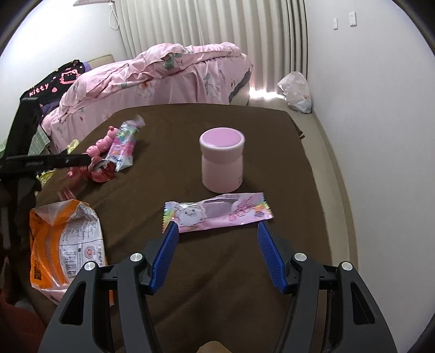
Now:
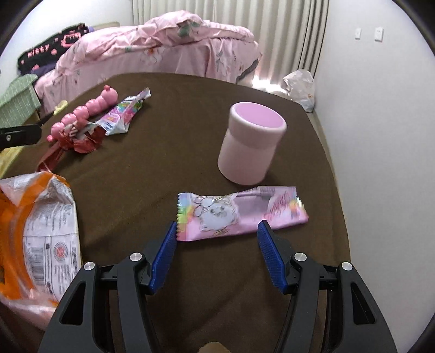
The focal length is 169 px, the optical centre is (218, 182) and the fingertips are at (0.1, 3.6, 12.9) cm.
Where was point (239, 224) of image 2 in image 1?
[207, 222]
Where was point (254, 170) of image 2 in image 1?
[228, 181]
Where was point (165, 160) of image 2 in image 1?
[162, 182]
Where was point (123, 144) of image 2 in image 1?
[130, 174]
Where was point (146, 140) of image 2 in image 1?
[148, 169]
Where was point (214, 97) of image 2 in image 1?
[201, 123]
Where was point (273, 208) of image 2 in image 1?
[237, 210]
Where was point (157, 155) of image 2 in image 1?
[156, 180]
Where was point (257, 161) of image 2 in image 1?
[227, 173]
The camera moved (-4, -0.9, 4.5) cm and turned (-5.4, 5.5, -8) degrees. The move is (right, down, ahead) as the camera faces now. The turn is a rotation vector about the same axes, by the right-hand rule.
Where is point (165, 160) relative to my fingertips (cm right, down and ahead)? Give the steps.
In image 1: (162, 182)
Lens distortion: small
With the camera's turn undone = (162, 182) rotated by (5.4, -5.5, 8) degrees = (145, 156)
Shift in x = 145 - 165 = -20 px
Pixels from centre = 145 - 218 = -73 px
Depth = (focal length * move right - pixels from centre * move ahead) / shift = (169 * (-4) - (-73) * 4.5) / (-20) = (-676 - (-328.5)) / (-20) = -347.5 / (-20) = 17.4 cm
Right of the camera ~ -5.6 cm
Down from the camera ~ -2.4 cm
Offset = (right, down, depth) - fingertips = (-5.6, -2.4, 17.4) - (0.1, 3.6, 12.9) = (-5.7, -6.0, 4.5) cm
Would the fingertips close on that exact spot? no
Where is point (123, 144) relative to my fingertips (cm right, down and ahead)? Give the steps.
In image 1: (130, 174)
Lens distortion: too large to triangulate
Depth by eye ~ 17.7 cm
Right of the camera ~ -11.4 cm
Down from the camera ~ -4.6 cm
Offset = (right, down, depth) - fingertips = (-11.4, -4.6, 17.7) - (0.1, 3.6, 12.9) = (-11.5, -8.2, 4.8) cm
Would the fingertips close on that exact spot? no
